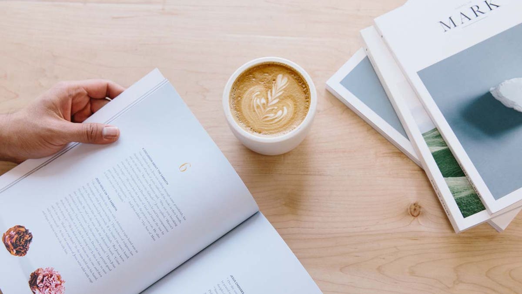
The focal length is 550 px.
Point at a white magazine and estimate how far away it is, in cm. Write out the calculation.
Position in the image: (384, 109)
Opposite edges: (339, 69), (503, 229)
Span in pixels = √((503 − 339)² + (229 − 69)²) = 229 px
Real span ≈ 24.7 cm
Depth = focal length × real span ÷ span in pixels = 550 × 24.7 ÷ 229 = 59.3 cm
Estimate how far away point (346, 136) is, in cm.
59.3
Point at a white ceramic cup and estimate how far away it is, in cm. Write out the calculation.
Position in the image: (276, 140)
Opposite edges: (260, 58), (277, 154)
Span in pixels = √((277 − 260)² + (154 − 58)²) = 97 px
Real span ≈ 9.4 cm
Depth = focal length × real span ÷ span in pixels = 550 × 9.4 ÷ 97 = 53.3 cm
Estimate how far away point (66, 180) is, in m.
0.547
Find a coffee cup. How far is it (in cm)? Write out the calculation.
Position in the image: (270, 105)
Opposite edges: (266, 57), (273, 154)
Span in pixels = √((273 − 266)² + (154 − 57)²) = 97 px
Real span ≈ 9.6 cm
Depth = focal length × real span ÷ span in pixels = 550 × 9.6 ÷ 97 = 54.4 cm
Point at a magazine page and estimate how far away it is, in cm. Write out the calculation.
Position in the image: (240, 265)
Opposite edges: (143, 292), (297, 259)
Span in pixels = √((297 − 143)² + (292 − 259)²) = 157 px
Real span ≈ 15.5 cm
Depth = focal length × real span ÷ span in pixels = 550 × 15.5 ÷ 157 = 54.3 cm
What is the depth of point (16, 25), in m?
0.632
